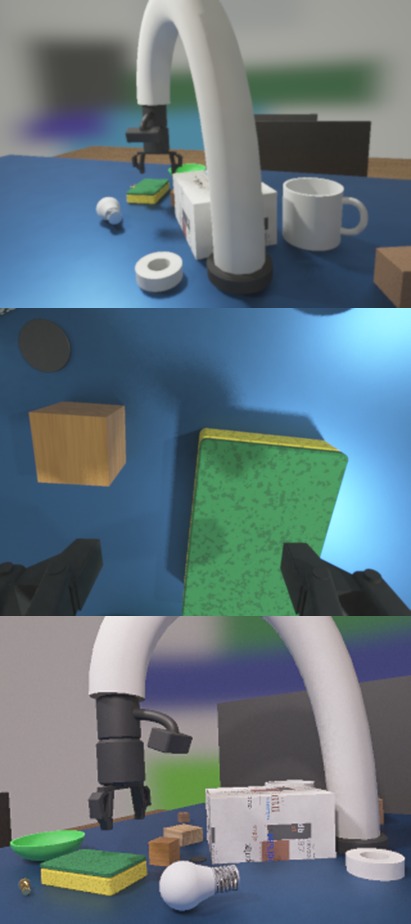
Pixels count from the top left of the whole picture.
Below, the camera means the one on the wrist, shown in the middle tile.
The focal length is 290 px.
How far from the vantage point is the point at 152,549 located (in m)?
0.179

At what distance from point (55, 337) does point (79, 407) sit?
0.115 feet

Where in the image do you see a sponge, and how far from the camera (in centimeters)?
[255,518], 14.3 centimeters

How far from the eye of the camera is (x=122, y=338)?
0.138 metres

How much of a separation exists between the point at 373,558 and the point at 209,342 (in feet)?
0.536

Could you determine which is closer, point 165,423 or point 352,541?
point 165,423

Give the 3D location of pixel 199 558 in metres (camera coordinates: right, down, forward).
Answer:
(-0.003, 0.050, 0.150)

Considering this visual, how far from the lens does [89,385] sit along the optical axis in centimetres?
14.5

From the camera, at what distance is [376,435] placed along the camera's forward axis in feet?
0.512

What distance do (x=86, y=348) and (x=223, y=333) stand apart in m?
0.066

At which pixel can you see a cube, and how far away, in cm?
[78, 443], 12.3 cm

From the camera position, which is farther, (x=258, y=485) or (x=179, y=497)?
(x=179, y=497)

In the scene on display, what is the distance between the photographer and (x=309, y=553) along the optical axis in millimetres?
97

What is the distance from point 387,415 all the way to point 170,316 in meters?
0.121

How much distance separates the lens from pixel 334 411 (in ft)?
0.497

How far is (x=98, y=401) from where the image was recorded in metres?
0.148

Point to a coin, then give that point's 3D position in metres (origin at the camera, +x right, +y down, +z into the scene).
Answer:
[44, 345], at (-0.076, -0.055, 0.137)

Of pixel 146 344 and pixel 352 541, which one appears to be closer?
pixel 146 344

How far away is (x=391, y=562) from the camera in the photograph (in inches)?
7.27

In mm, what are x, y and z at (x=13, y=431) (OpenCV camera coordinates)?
(-101, -16, 153)
